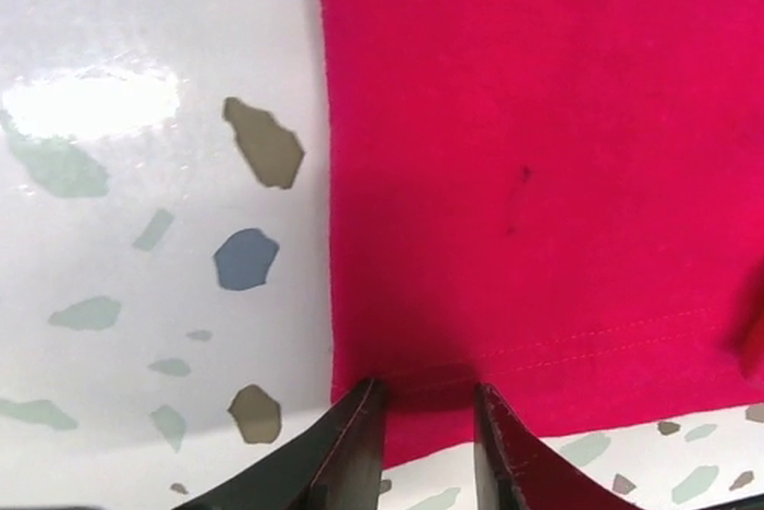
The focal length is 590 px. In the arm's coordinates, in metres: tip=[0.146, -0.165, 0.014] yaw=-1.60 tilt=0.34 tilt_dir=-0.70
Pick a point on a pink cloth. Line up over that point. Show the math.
Pink cloth: pixel (633, 155)
Where the gripper would land: (422, 378)
Error right in the image ≈ 0.048 m
Error up in the image ≈ 0.057 m
Image right, in the arm's axes = (cos(yaw), sin(yaw)) = (cos(-1.60), sin(-1.60)) = (-0.029, -1.000)
Image up, in the arm's axes = (-sin(yaw), cos(yaw)) = (1.000, -0.029)
Move = error right × image right + error up × image up = 0.048 × (-0.029, -1.000) + 0.057 × (1.000, -0.029) = (0.056, -0.050) m
Target = tip + move = (0.146, -0.165) + (0.056, -0.050) = (0.202, -0.215) m
Distance to move = √(0.056² + (-0.050)²) = 0.075 m
Lined up before moving (within 0.02 m)? 0.075 ≥ 0.02, so no
